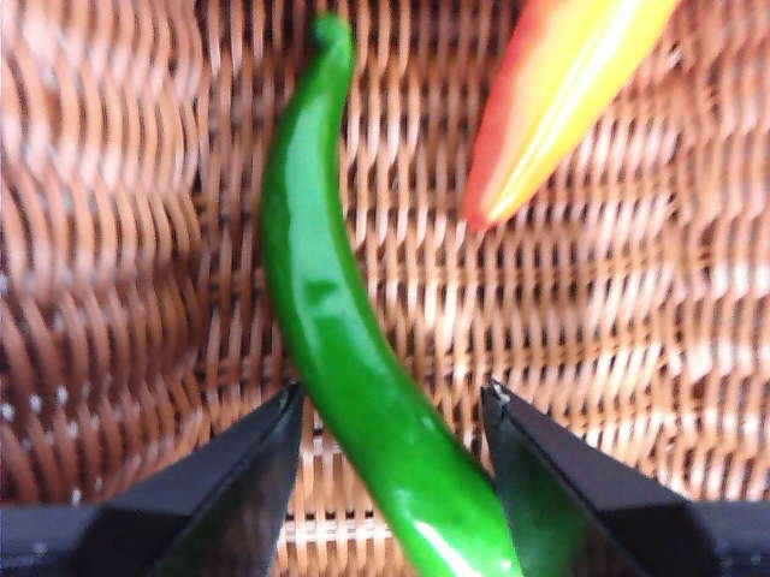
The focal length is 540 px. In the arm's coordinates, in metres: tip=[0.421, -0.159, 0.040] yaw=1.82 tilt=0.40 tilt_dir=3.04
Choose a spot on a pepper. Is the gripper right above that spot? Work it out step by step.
Pepper: at (350, 349)
Where the gripper would land: (393, 399)
Offset right in the picture ≈ -0.011 m
Offset up in the picture ≈ 0.013 m
Picture right, in the arm's axes = (cos(yaw), sin(yaw)) = (cos(1.82), sin(1.82)) = (-0.247, 0.969)
Picture up, in the arm's axes = (-sin(yaw), cos(yaw)) = (-0.969, -0.247)
Move = offset right * picture right + offset up * picture up = -0.011 * (-0.247, 0.969) + 0.013 * (-0.969, -0.247) = (-0.010, -0.014) m
Target = tip + move = (0.421, -0.159) + (-0.010, -0.014) = (0.411, -0.173) m
Length of the move = sqrt((-0.010)^2 + (-0.014)^2) = 0.017 m
Lined up (within 0.02 m)? 0.017 < 0.02, so yes
